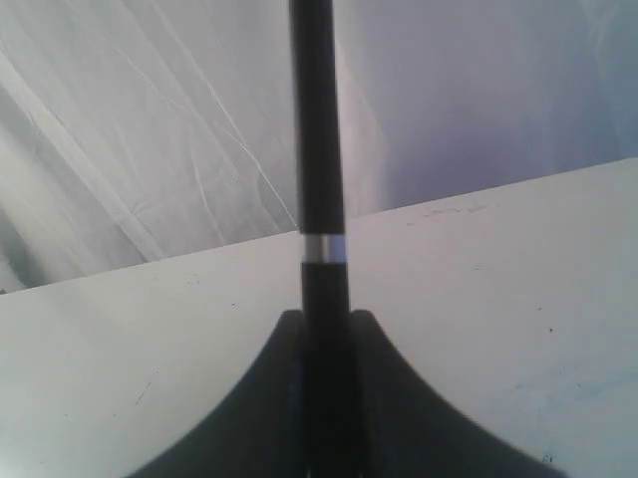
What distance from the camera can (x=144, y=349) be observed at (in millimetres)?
602

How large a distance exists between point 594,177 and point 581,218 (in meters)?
0.065

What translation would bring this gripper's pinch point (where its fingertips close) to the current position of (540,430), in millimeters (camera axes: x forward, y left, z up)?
(178, -132, -94)

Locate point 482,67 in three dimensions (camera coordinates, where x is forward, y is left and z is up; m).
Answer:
(0.550, -0.184, 0.168)

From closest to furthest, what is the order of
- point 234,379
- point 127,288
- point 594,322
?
point 594,322 → point 234,379 → point 127,288

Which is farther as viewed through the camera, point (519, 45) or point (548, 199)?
point (519, 45)

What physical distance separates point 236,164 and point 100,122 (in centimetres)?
25.5

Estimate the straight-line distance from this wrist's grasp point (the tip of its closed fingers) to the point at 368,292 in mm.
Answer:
376

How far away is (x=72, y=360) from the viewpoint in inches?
26.21

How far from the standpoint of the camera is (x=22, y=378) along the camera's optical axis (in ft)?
2.262

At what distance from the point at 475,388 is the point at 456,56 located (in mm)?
369

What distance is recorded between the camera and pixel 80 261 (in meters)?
1.117

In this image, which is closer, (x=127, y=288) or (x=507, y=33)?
(x=507, y=33)

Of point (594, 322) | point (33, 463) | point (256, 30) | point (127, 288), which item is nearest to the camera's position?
point (594, 322)

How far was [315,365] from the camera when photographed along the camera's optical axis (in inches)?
4.00

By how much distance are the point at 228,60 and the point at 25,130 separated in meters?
0.486

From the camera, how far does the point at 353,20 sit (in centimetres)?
57.2

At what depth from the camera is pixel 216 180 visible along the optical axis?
0.816 m

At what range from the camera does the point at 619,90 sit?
1.688ft

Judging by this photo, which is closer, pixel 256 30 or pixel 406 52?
pixel 406 52

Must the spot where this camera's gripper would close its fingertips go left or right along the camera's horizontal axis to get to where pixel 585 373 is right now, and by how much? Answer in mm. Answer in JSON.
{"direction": "right", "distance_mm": 168}

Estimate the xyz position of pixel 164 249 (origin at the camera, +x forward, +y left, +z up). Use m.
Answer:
(0.976, 0.303, -0.063)

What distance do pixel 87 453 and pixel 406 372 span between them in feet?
1.656

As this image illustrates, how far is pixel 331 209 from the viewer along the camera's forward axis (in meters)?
0.103

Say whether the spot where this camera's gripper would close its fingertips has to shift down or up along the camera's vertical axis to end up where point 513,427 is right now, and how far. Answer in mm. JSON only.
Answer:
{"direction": "down", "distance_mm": 96}

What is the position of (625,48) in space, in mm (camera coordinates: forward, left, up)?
(491, -305, 168)

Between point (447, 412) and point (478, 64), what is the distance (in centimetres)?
53.8
